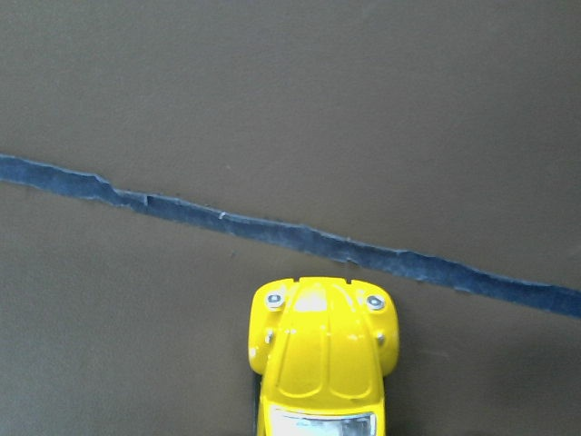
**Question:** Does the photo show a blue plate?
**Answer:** no

**Question:** What's the depth of the point at (51, 135) in this frame? Report lengths in inches. Reply in plain English.
**Answer:** 5.6 inches or so.

**Question:** Say the depth of the slanting tape strip @ (318, 240). Report lengths in inches. Reply in plain English.
**Answer:** The camera is 5.8 inches from the slanting tape strip @ (318, 240).

